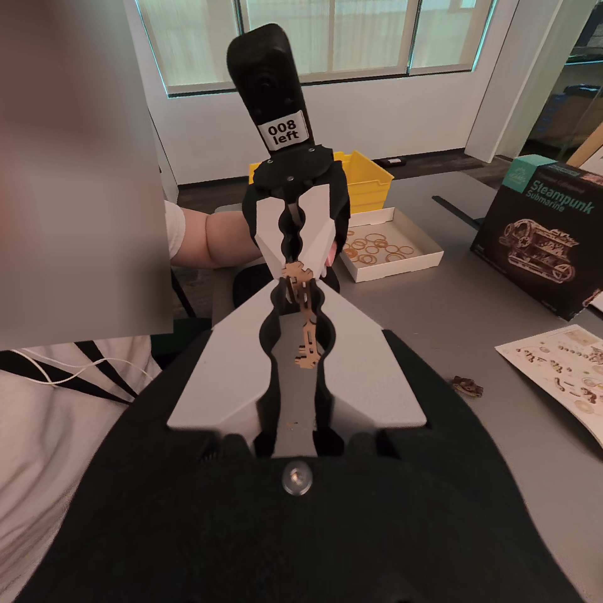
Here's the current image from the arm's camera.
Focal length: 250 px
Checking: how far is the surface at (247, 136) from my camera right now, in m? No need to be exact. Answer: ~2.44 meters
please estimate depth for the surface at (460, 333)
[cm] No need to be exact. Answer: ~37 centimeters
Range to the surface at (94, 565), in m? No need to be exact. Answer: ~0.04 meters
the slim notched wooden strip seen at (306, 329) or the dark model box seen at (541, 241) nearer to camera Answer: the slim notched wooden strip
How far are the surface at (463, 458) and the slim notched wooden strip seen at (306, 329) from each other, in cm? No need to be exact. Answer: ~10 centimeters
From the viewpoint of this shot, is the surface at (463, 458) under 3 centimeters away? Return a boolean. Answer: false
